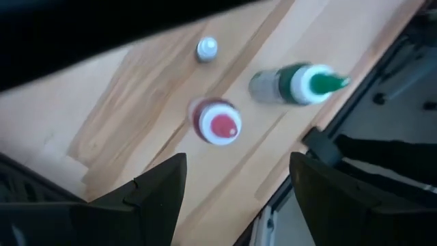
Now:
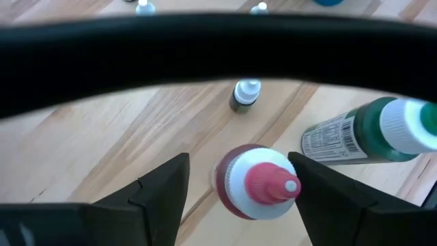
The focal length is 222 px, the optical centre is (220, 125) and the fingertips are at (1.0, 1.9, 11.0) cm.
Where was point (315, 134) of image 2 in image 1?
[257, 81]
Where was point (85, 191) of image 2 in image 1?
[86, 133]
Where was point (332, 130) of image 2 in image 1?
[267, 82]
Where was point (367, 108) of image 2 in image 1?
[286, 71]
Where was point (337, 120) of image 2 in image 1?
[271, 74]
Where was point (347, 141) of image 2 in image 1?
[274, 91]
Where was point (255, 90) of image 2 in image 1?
[213, 51]
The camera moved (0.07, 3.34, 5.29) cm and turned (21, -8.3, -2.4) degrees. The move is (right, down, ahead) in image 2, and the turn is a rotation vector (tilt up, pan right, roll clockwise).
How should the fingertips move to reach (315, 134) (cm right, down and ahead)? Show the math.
In image 1: (257, 81)
Lens distortion: small
Corrected for the turn = (257, 81) rotated by (-21, 8.3, 2.4) degrees = (291, 166)
Disparity in y = 166 − 134 = 32 px
Pixels from centre = 166 − 125 = 41 px
Depth = (focal length × move down − pixels from centre × move ahead) / disparity = (222 × 3.34 − 41 × 5.29) / 32 = (741.48 − 216.89) / 32 = 524.59 / 32 = 16.4 cm
Right of the camera = (x − centre x) × depth / focal length = (315 − 220) × 16.4 / 222 = 7.0 cm
Down from the camera = (y − centre y) × depth / focal length = (134 − 125) × 16.4 / 222 = 0.7 cm
Offset = (right, down, depth) − fingertips = (7.0, 0.7, 16.4) − (1.0, 1.9, 11.0) = (6.0, -1.2, 5.4) cm
Would closing now pinch that exact spot? no
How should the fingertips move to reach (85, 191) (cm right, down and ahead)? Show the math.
In image 1: (86, 133)
Lens distortion: small
Corrected for the turn = (86, 133) rotated by (-21, 8.3, 2.4) degrees = (117, 210)
Disparity in x = 117 − 85 = 32 px
Pixels from centre = 117 − 220 = -103 px
Depth = (focal length × move right − pixels from centre × move ahead) / disparity = (222 × 0.07 − (-103) × 5.29) / 32 = (15.54 − (-544.87)) / 32 = 560.41 / 32 = 17.5 cm
Right of the camera = (x − centre x) × depth / focal length = (85 − 220) × 17.5 / 222 = -10.6 cm
Down from the camera = (y − centre y) × depth / focal length = (191 − 125) × 17.5 / 222 = 5.2 cm
Offset = (right, down, depth) − fingertips = (-10.6, 5.2, 17.5) − (1.0, 1.9, 11.0) = (-11.6, 3.3, 6.5) cm
Would closing now pinch that exact spot? no
